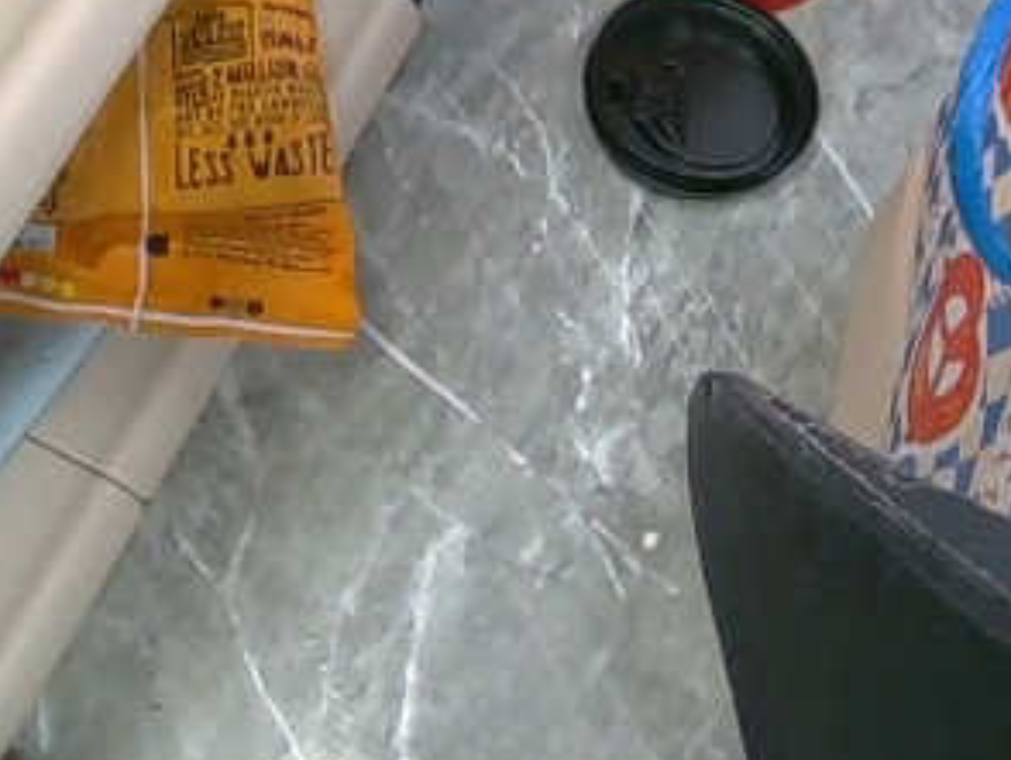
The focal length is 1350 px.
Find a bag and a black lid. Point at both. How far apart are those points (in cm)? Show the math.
Bag: at (197, 221), depth: about 49.0 cm
Black lid: at (703, 94), depth: about 53.8 cm
Offset across the image: about 20.3 cm
Depth offset = 53.8 - 49.0 = 4.8 cm
Total distance = sqrt(offset across the image^2 + depth offset^2) = sqrt(20.3^2 + 4.8^2) = 20.9 cm
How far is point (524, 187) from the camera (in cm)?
54.8
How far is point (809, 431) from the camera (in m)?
0.12
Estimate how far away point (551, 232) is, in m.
0.54
